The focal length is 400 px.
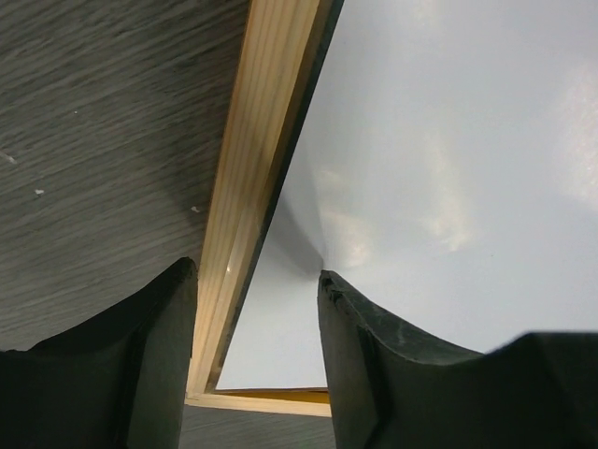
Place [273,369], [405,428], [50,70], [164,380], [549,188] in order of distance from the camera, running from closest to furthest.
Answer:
[405,428], [164,380], [50,70], [549,188], [273,369]

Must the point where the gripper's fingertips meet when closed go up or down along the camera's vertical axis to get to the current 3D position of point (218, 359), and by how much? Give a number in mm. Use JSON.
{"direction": "down", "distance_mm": 45}

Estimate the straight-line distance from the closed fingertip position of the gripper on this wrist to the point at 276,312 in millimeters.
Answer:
37

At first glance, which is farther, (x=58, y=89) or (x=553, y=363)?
(x=58, y=89)

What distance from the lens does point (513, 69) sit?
125 millimetres

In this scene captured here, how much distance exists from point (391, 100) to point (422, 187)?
0.038m

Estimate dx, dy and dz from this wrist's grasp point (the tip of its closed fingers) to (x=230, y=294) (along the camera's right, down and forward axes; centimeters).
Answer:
(-1.3, 0.9, 1.3)

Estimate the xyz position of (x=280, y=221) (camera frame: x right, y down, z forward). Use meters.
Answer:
(-0.007, -0.001, 0.150)

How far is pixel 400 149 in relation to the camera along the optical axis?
0.138 metres

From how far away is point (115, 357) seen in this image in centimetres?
6.1

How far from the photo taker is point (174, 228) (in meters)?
0.156

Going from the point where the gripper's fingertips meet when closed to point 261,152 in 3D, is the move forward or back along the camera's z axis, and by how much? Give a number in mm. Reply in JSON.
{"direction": "back", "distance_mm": 26}

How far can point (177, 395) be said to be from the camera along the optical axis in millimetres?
107

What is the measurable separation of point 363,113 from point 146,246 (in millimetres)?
99

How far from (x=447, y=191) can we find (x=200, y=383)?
146 mm

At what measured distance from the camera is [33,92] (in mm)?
115

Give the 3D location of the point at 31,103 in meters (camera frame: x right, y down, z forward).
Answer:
(-0.083, -0.037, 0.118)

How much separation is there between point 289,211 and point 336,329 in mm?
55

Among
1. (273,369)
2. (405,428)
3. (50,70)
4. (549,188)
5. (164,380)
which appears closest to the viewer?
(405,428)

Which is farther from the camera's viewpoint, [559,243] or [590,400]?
[559,243]

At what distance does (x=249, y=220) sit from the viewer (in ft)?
0.454

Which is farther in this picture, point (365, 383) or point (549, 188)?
point (549, 188)

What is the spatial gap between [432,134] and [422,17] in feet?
0.121

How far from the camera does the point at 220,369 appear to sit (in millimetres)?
194

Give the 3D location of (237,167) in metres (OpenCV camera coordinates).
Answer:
(-0.020, -0.018, 0.127)

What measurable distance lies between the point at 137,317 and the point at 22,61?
8.3 cm

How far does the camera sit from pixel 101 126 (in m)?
0.125
